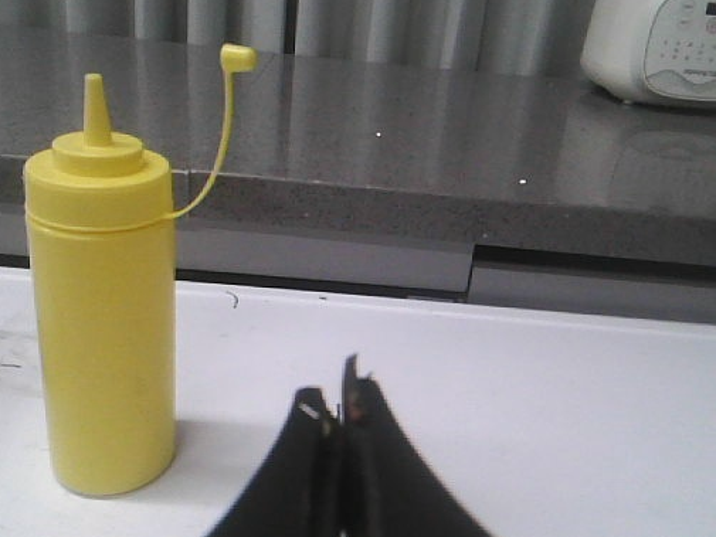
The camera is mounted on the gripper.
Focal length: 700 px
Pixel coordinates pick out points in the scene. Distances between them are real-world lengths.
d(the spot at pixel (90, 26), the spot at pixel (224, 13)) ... 21.0 centimetres
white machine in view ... yep
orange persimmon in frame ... nope
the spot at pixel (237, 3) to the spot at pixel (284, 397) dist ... 82.4 centimetres
